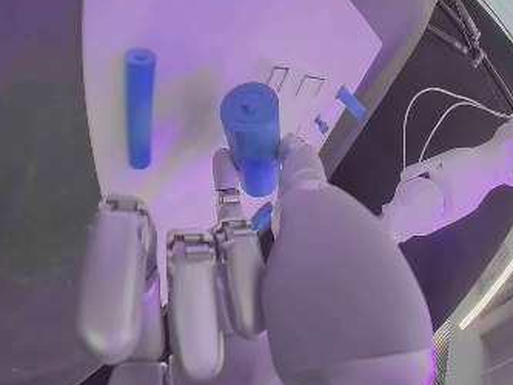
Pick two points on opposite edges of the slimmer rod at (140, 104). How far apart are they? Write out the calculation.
True span ≈ 4.9 cm
Edge pixels: (140, 48), (140, 168)
Span in pixels = 168 − 48 = 120 px
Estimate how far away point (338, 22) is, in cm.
16.8
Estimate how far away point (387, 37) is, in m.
0.289
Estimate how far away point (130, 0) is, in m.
0.057
